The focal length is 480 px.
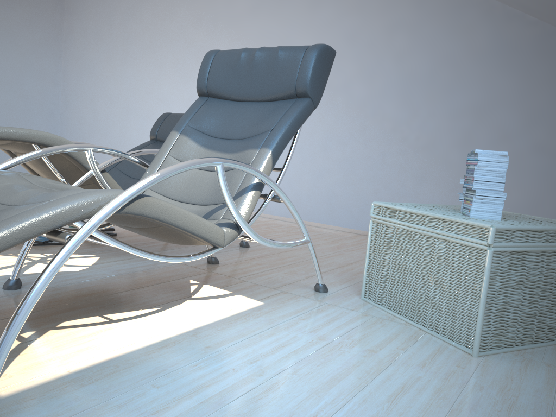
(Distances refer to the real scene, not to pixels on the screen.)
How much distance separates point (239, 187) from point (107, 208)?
763 mm

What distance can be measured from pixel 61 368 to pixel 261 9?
15.4 ft

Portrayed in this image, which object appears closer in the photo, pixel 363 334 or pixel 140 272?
pixel 363 334

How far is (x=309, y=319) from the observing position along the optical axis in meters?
2.10

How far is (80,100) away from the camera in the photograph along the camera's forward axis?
7102 millimetres

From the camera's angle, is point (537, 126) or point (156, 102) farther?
point (156, 102)

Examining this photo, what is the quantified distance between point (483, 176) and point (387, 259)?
0.59m

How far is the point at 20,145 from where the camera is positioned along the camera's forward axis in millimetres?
2295

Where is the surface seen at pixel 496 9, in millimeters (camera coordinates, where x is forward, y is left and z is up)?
(3993, -1808, 1650)

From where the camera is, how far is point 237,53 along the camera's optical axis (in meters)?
2.53

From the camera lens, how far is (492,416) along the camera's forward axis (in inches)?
55.3

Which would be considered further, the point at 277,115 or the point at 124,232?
the point at 124,232

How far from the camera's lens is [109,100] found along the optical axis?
6735 mm

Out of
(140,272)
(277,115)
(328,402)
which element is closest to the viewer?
(328,402)

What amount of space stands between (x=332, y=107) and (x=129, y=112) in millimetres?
3065

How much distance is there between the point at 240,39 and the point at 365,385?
4.69 metres

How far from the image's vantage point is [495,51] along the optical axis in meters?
4.01

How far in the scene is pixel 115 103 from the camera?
6.68 meters

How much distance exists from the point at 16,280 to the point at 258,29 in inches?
158

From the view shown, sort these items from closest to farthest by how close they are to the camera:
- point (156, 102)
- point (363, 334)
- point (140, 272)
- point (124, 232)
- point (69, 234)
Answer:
point (69, 234) → point (363, 334) → point (140, 272) → point (124, 232) → point (156, 102)

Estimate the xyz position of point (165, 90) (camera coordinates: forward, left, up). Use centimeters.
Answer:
(613, 144, 150)

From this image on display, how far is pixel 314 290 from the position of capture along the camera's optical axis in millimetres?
2581

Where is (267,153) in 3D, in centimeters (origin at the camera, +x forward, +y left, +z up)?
(209, 5, 24)
